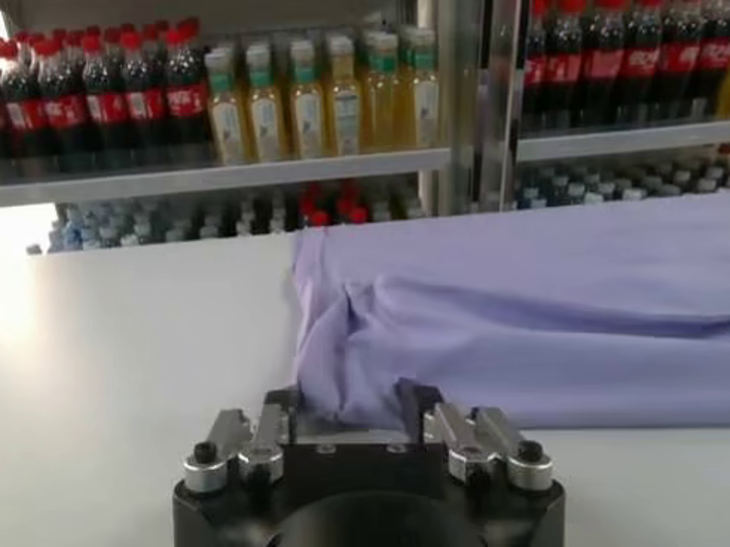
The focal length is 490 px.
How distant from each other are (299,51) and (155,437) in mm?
790

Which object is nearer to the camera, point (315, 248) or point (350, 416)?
point (350, 416)

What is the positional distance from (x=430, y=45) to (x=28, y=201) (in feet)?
2.571

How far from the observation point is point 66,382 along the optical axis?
0.246 metres

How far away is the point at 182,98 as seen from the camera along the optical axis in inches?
32.93

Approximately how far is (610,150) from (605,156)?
10.53 inches

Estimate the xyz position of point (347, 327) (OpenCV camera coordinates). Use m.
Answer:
(-0.011, 0.032, 0.289)

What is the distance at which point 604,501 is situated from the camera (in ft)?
0.608

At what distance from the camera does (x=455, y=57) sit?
0.877m

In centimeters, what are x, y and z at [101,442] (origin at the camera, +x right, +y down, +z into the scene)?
(-11.9, 7.6, 21.0)

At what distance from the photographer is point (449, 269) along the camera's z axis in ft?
1.134

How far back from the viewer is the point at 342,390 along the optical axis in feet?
0.798

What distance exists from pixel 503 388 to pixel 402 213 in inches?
34.23

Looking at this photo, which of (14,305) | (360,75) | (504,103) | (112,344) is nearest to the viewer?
(112,344)

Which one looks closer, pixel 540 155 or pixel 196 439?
pixel 196 439

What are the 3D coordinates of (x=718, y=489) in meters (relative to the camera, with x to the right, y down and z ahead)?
(0.129, 0.079, 0.190)

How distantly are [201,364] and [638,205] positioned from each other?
0.378 m

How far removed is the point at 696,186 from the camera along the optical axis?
1.143m

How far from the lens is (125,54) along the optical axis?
0.811m

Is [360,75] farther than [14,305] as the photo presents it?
Yes

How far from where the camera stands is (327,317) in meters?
0.285

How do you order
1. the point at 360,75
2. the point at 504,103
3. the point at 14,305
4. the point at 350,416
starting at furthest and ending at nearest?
the point at 360,75, the point at 504,103, the point at 14,305, the point at 350,416

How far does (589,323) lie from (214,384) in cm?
21.0
